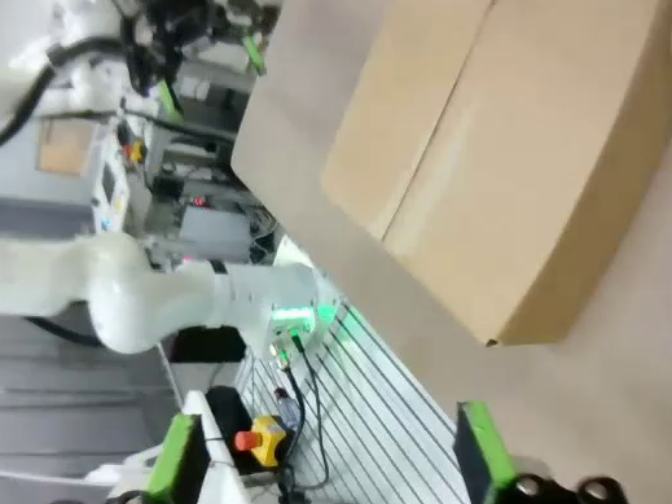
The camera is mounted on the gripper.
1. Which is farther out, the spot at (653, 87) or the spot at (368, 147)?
The spot at (368, 147)
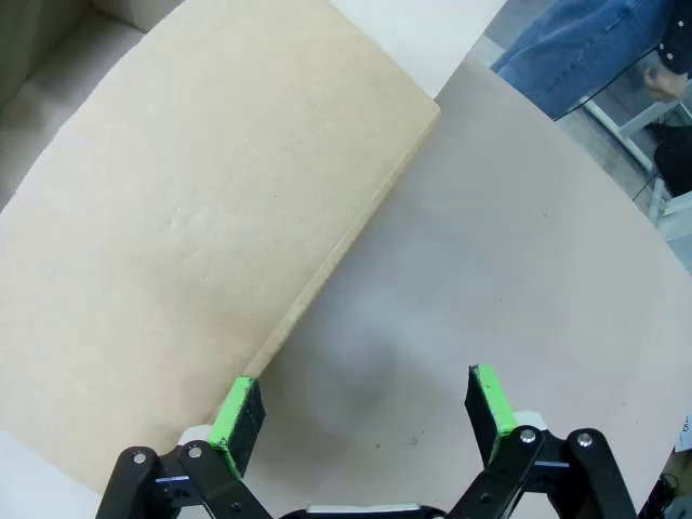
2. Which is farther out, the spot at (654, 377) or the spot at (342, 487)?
The spot at (654, 377)
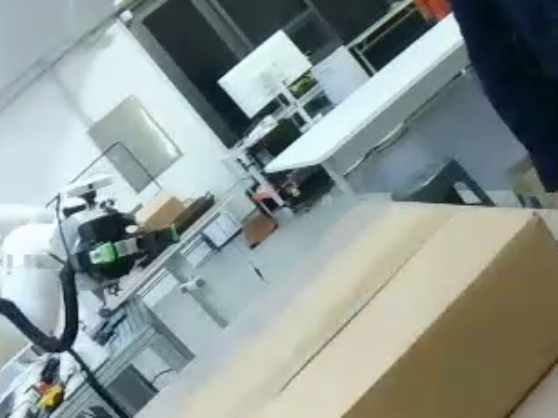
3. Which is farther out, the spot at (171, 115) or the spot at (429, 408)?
The spot at (171, 115)
